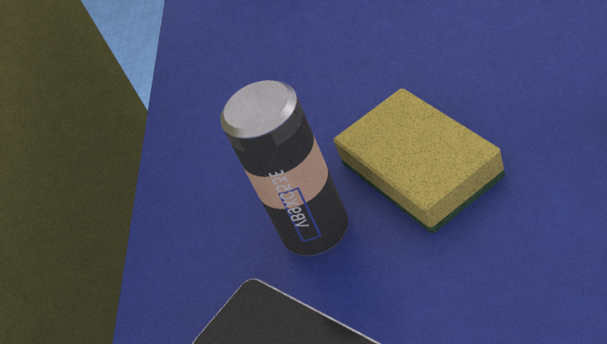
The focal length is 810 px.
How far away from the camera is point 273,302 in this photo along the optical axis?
1.892ft

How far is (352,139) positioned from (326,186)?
77mm

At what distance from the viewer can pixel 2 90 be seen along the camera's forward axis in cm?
99.3

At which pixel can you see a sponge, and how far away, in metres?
(420, 159), 0.596 metres

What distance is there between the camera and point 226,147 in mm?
720

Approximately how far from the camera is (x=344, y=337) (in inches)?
21.18

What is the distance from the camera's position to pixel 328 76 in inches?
29.28

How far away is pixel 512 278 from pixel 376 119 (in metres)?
0.171

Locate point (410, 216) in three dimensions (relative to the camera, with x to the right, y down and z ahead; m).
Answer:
(0.078, 0.032, 0.597)

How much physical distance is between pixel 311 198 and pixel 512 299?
0.149m

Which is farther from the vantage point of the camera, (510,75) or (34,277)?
(34,277)

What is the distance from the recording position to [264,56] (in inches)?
31.33

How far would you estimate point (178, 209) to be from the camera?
2.246ft

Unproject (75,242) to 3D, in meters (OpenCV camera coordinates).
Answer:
(-0.302, 0.093, 1.079)

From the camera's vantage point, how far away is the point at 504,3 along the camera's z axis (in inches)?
28.98

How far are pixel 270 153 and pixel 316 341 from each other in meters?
0.130

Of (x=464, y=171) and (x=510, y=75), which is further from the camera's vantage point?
(x=510, y=75)

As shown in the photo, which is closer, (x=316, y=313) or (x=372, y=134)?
(x=316, y=313)
